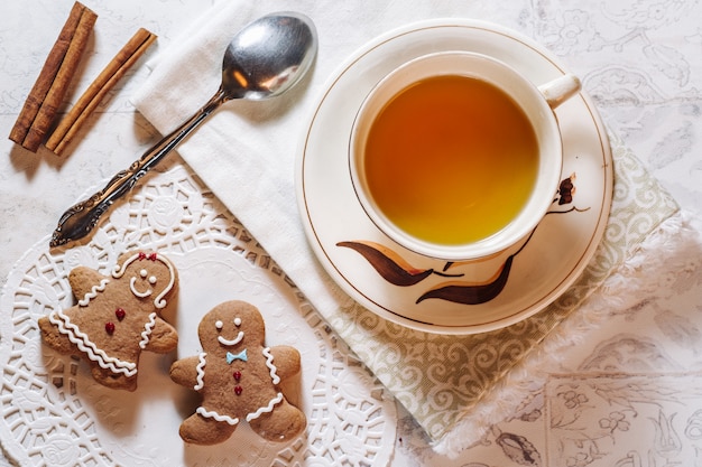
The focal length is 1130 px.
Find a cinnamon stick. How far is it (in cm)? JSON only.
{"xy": [99, 90], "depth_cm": 56.0}
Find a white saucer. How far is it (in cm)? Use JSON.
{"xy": [352, 223], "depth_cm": 51.9}
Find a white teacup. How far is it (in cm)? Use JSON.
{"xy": [459, 155], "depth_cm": 50.9}
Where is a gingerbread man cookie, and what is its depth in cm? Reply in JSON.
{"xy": [238, 379], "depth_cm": 53.5}
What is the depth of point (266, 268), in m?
0.548
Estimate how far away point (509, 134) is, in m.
0.506
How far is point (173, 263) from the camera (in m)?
0.548
